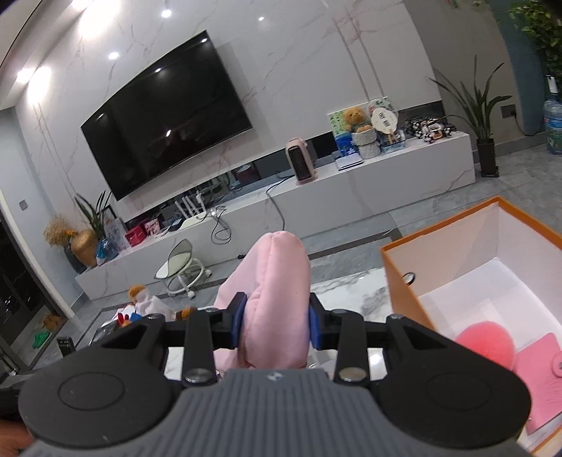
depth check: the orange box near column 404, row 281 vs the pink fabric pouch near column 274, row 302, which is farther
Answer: the orange box
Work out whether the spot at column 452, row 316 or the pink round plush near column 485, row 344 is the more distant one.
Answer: the spot at column 452, row 316
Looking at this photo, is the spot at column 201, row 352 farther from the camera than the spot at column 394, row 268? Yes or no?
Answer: no
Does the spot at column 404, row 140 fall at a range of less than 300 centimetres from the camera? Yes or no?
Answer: yes
